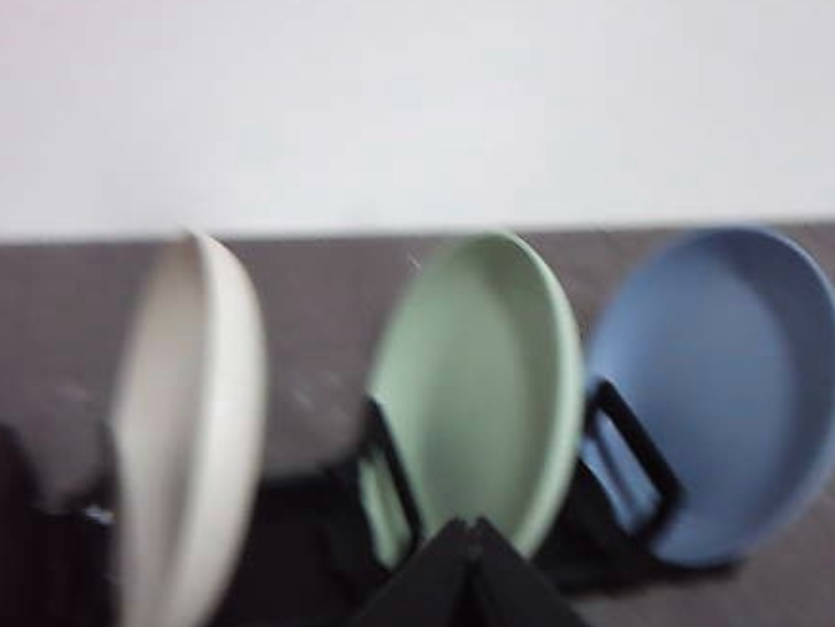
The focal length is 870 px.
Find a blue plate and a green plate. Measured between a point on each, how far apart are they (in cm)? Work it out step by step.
Blue plate: at (723, 341), depth ≈ 51.9 cm
Green plate: at (476, 389), depth ≈ 47.4 cm
Difference across the image ≈ 15.0 cm
Depth difference = 51.9 - 47.4 = 4.5 cm
Total distance = √(difference across the image² + depth difference²) = √(15.0² + 4.5²) = 15.7 cm
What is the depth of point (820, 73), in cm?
84.7
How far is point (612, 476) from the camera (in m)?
0.560
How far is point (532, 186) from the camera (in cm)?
81.8
